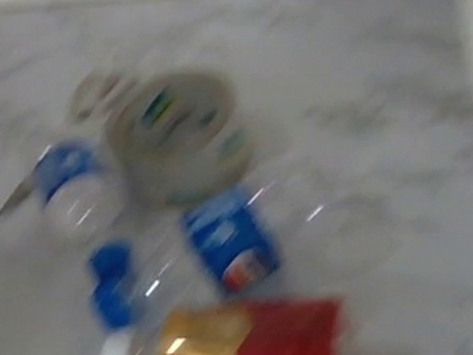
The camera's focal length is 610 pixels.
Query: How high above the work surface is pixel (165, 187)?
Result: about 2.3 centimeters
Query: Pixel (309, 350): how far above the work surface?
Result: about 5.9 centimeters
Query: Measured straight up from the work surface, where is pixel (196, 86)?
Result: about 4.1 centimeters
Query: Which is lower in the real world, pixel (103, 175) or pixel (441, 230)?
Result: pixel (441, 230)
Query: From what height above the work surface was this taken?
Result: about 31.1 centimeters
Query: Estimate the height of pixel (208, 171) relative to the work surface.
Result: about 2.5 centimeters
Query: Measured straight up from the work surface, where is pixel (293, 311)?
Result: about 5.8 centimeters
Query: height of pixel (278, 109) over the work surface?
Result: about 0.0 centimeters
